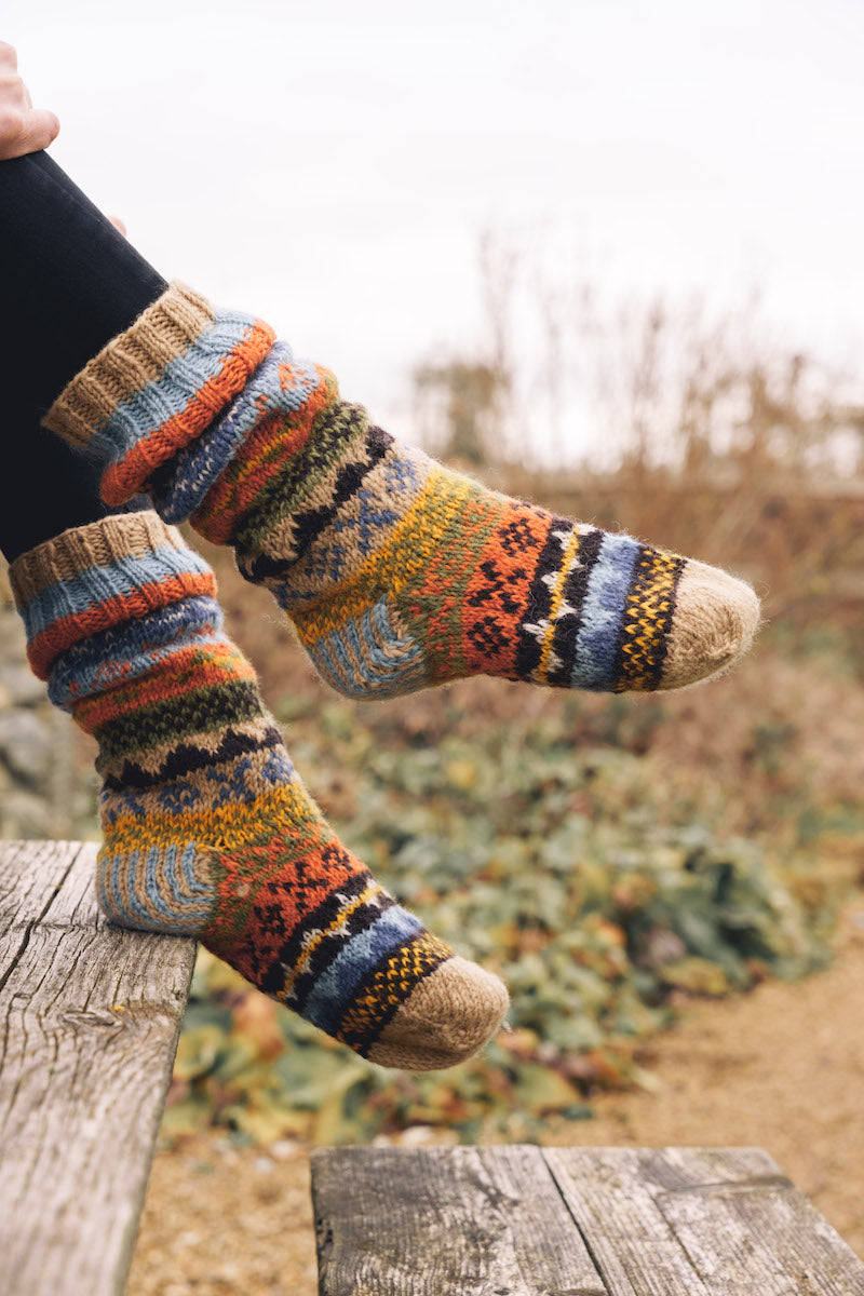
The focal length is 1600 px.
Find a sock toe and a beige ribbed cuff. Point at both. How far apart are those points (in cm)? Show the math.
Sock toe: at (443, 1018), depth: about 89.7 cm
Beige ribbed cuff: at (90, 551), depth: about 91.8 cm
Gap across the image: about 33.2 cm
Depth gap = 91.8 - 89.7 = 2.1 cm
Straight-line distance = sqrt(gap across the image^2 + depth gap^2) = sqrt(33.2^2 + 2.1^2) = 33.3 cm
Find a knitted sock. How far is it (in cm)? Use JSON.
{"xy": [383, 524], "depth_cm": 91.2}
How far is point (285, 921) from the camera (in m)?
0.906
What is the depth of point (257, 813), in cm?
92.1
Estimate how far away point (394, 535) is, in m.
0.917
